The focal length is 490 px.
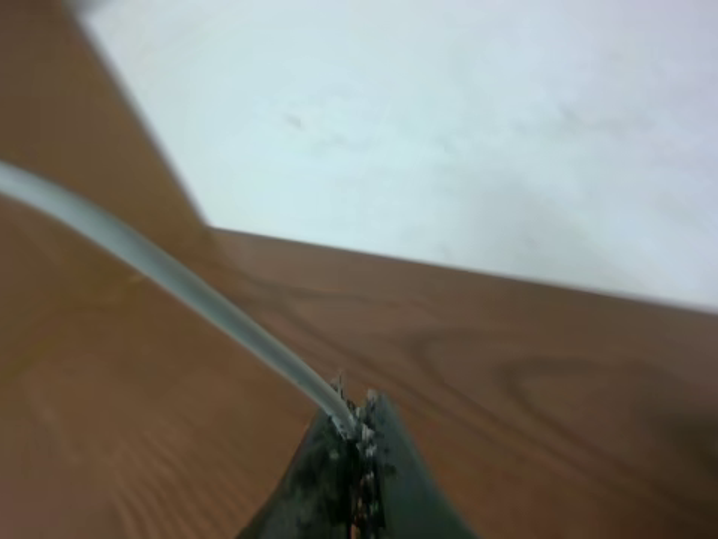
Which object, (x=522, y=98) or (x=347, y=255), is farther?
(x=347, y=255)

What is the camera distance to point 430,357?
402 mm

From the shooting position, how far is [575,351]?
35.6 cm

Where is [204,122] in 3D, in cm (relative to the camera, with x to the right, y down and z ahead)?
(-20.1, -19.1, 62.0)

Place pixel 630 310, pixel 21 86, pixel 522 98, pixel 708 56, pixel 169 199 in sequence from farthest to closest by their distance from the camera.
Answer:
pixel 169 199 > pixel 21 86 > pixel 630 310 > pixel 522 98 > pixel 708 56

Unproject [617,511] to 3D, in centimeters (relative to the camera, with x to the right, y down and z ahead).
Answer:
(13.8, 12.9, 26.3)

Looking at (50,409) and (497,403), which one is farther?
(50,409)

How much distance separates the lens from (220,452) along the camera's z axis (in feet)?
1.302

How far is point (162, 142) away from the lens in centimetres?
73.9

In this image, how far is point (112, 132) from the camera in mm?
705

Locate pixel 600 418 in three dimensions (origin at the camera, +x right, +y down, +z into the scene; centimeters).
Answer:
(15.1, 9.3, 30.8)

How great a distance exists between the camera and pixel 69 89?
65.6 centimetres

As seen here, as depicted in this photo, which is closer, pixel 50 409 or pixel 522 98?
pixel 522 98

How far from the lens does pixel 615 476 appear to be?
0.277m

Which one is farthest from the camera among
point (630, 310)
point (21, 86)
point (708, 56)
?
point (21, 86)

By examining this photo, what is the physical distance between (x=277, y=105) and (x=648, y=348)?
398mm

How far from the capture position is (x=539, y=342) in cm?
37.4

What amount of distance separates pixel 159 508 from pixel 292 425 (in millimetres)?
120

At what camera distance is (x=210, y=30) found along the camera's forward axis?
19.68 inches

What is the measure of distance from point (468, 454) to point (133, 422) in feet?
1.083

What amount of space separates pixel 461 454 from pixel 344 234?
0.310 meters

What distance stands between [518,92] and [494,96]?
0.72 inches

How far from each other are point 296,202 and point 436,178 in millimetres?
222
